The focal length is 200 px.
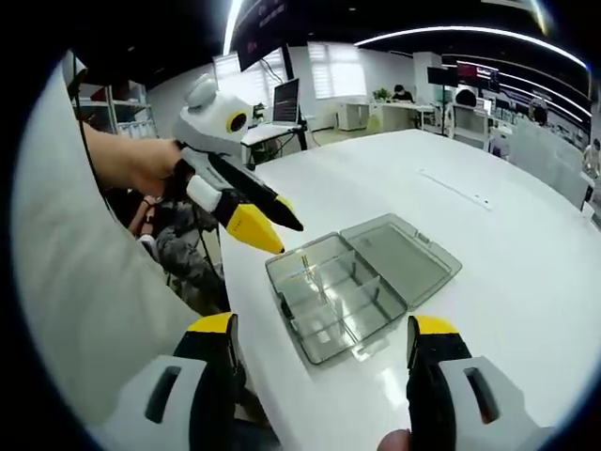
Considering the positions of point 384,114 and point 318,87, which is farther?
point 318,87

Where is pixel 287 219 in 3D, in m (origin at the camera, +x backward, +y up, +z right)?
(-0.229, 0.011, -0.033)

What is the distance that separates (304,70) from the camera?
11.503 ft

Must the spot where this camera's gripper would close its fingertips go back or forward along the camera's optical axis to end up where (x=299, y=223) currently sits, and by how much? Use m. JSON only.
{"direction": "forward", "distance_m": 0.104}

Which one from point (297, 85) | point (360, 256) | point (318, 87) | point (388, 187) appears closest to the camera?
point (360, 256)

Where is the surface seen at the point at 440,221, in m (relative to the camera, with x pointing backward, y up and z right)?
(-0.349, 0.015, 0.255)

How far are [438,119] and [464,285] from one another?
14.333ft

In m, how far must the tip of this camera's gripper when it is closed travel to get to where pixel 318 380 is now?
0.123

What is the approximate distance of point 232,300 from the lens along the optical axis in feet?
0.909

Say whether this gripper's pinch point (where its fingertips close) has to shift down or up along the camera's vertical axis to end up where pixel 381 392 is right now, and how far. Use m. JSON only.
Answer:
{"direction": "down", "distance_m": 0.120}

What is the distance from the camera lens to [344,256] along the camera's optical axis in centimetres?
29.5

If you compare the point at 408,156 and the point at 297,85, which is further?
the point at 297,85

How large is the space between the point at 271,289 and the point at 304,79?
486.8cm

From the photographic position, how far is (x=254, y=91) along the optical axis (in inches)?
133.14

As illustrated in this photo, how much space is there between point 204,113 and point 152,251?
32.90 inches

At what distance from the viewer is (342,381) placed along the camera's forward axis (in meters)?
0.169

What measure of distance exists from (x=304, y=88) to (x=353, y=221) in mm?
4660

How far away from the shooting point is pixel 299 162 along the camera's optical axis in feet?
2.417

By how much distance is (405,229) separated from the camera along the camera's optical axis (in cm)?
31.2

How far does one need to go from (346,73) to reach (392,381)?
5.487m

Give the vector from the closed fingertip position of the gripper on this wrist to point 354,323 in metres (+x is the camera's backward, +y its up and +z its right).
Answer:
(-0.098, -0.064, 0.037)

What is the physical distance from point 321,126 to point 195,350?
5056 mm

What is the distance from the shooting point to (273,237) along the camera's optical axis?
14.2cm

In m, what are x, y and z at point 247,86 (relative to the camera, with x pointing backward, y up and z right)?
(-3.259, 3.039, -1.477)

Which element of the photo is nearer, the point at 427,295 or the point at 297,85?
the point at 427,295

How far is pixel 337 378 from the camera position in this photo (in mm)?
172

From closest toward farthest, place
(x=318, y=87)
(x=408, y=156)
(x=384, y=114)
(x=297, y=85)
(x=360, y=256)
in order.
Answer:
(x=360, y=256) < (x=408, y=156) < (x=297, y=85) < (x=384, y=114) < (x=318, y=87)
